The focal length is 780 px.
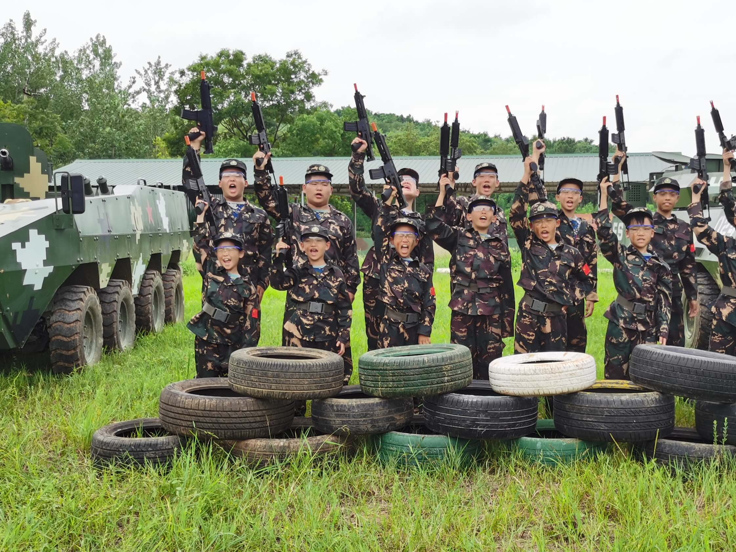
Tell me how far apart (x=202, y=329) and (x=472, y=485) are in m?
2.38

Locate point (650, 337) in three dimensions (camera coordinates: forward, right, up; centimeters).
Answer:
(560, 210, -46)

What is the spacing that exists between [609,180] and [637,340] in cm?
136

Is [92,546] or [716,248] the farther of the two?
[716,248]

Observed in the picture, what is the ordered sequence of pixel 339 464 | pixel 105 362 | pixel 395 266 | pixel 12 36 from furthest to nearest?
pixel 12 36 → pixel 105 362 → pixel 395 266 → pixel 339 464

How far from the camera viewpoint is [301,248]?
5488mm

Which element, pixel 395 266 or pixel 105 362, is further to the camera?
pixel 105 362

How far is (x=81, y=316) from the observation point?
265 inches

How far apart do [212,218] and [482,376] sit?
7.55 feet

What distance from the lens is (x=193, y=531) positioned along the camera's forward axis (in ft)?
11.4

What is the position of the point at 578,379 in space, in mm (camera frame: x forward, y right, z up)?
(4128, 1142, -564)

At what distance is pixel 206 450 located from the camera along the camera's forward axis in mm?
4277

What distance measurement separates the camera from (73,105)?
141 feet

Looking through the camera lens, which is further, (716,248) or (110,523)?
(716,248)

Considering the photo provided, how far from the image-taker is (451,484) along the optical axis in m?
4.03

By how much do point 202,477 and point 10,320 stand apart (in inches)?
108

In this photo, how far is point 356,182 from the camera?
574 cm

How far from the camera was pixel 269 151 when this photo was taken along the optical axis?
6008mm

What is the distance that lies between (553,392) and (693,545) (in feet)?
3.88

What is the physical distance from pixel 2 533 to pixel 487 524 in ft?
6.91

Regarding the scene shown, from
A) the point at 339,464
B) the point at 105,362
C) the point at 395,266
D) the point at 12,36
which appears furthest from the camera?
the point at 12,36

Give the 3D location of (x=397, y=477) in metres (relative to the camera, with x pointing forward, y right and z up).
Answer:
(4.01, 0.15, -1.03)

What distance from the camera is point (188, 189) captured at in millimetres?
5849
